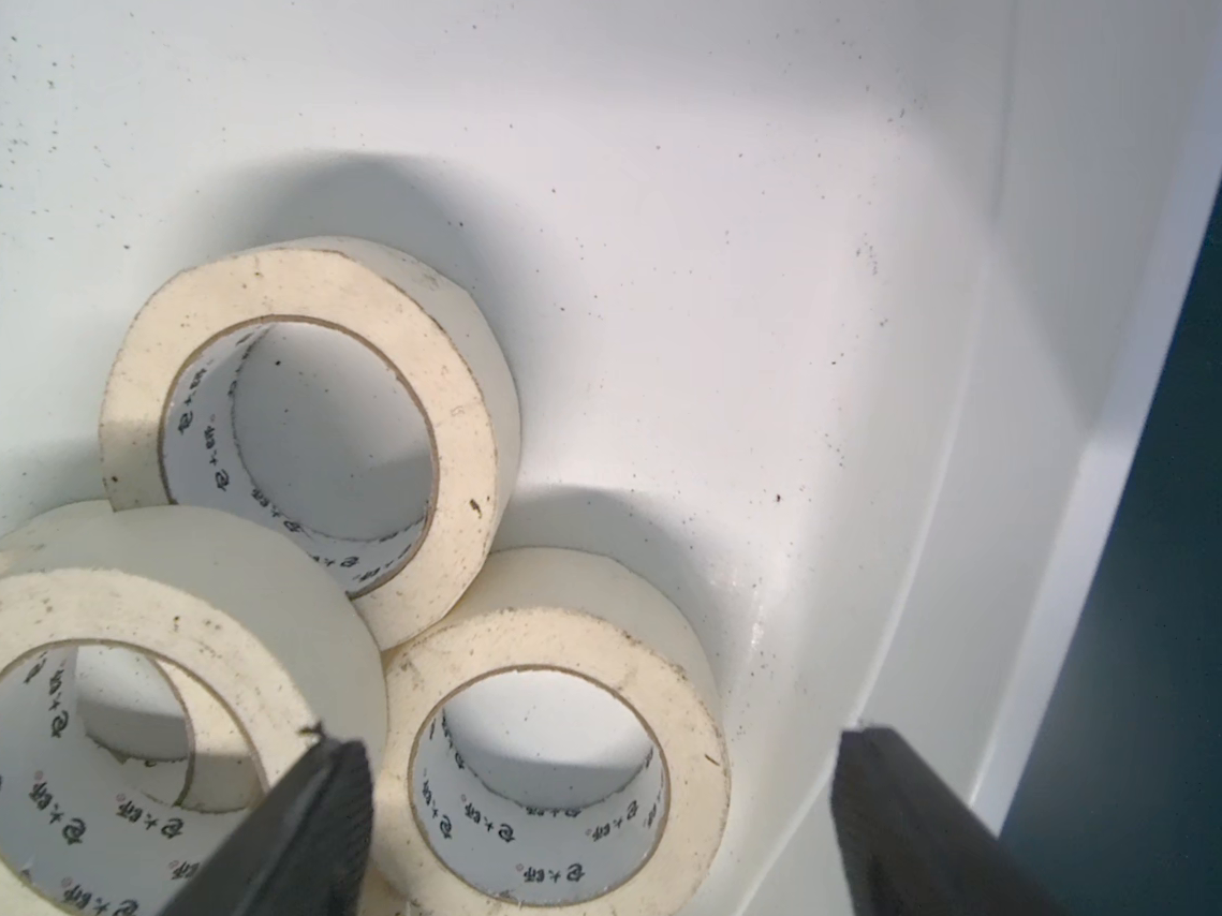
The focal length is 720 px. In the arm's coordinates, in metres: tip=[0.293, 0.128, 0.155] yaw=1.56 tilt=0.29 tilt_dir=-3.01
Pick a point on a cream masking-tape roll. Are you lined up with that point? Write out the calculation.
Cream masking-tape roll: pixel (347, 285)
Where the gripper would land: (604, 478)
Offset right in the image ≈ -0.068 m
Offset up in the image ≈ 0.058 m
Image right, in the arm's axes = (cos(yaw), sin(yaw)) = (cos(1.56), sin(1.56)) = (0.011, 1.000)
Image up, in the arm's axes = (-sin(yaw), cos(yaw)) = (-1.000, 0.011)
Move = offset right × image right + offset up × image up = -0.068 × (0.011, 1.000) + 0.058 × (-1.000, 0.011) = (-0.059, -0.067) m
Target = tip + move = (0.293, 0.128) + (-0.059, -0.067) = (0.234, 0.061) m
Length of the move = √((-0.059)² + (-0.067)²) = 0.089 m
Lined up (within 0.02 m)? 0.089 ≥ 0.02, so no
